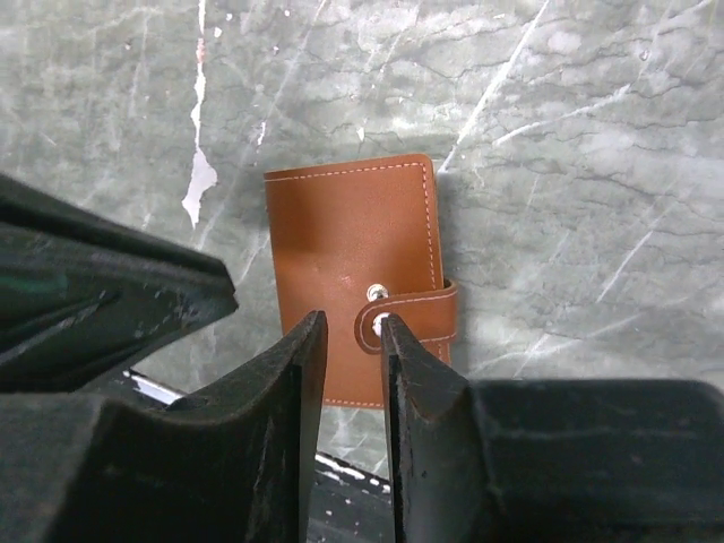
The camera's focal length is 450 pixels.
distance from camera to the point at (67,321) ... 4.8 in
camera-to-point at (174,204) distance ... 9.0 in
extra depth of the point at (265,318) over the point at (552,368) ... 1.8 in
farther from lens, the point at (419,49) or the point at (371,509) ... the point at (371,509)
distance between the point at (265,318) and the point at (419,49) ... 5.6 in
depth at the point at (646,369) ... 6.6 in
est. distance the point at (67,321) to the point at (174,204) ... 4.6 in
